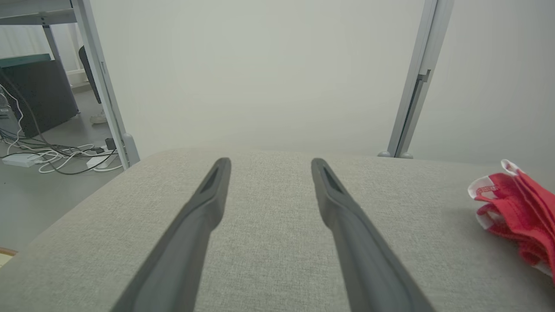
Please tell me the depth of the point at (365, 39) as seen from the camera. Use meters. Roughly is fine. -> 0.58
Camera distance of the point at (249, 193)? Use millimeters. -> 309
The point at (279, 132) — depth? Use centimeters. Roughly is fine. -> 74
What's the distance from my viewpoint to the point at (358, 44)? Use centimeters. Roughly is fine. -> 58
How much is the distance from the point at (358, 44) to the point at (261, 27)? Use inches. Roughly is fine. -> 11
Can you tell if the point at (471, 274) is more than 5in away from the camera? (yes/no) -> Yes.
